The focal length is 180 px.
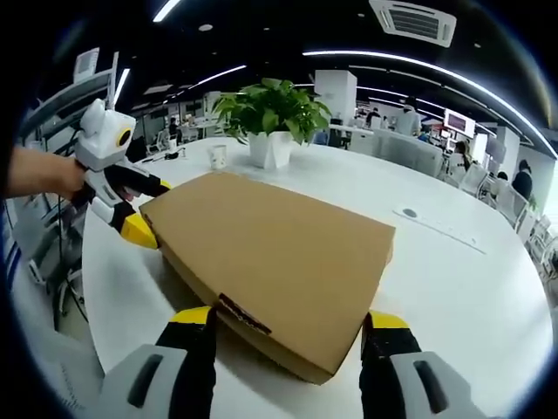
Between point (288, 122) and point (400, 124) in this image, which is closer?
point (288, 122)

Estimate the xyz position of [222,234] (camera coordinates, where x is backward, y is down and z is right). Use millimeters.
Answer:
(-147, 8, -54)

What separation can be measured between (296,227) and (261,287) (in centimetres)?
6.5

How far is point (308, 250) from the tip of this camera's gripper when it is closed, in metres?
0.04

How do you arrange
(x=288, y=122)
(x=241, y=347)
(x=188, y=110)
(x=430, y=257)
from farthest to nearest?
(x=188, y=110) → (x=288, y=122) → (x=430, y=257) → (x=241, y=347)

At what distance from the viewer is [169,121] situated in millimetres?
4601

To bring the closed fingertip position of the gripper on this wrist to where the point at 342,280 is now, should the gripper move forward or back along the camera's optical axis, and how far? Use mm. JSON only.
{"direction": "back", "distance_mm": 19}

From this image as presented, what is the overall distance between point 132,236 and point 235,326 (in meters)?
0.14

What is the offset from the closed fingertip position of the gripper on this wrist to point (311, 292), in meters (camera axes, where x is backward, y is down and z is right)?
(0.026, -0.016, 0.003)

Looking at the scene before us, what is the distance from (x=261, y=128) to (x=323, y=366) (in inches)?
22.17

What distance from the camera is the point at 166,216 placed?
0.17 meters

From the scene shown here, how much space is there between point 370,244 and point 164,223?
0.639 ft

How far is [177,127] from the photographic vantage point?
436.1cm

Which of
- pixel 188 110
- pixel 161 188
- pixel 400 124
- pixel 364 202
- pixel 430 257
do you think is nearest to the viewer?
pixel 161 188

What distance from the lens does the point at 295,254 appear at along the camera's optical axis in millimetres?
128

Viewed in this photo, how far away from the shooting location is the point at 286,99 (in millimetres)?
457

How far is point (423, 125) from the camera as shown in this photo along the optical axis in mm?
4180

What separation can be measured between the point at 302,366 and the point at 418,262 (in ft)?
0.89

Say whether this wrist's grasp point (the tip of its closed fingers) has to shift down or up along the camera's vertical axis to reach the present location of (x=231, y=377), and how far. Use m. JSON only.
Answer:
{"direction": "down", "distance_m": 0.086}

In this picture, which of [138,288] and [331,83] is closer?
[138,288]

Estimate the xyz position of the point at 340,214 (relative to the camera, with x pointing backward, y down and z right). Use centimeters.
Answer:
(-17.2, -1.0, 5.1)

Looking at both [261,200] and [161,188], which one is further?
[161,188]

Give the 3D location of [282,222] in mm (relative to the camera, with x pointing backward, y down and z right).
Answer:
(-162, -2, -5)

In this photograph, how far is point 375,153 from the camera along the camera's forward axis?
98.8cm

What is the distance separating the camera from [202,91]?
187.85 inches

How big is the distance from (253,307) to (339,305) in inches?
1.90

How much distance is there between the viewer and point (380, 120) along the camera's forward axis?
4155 mm
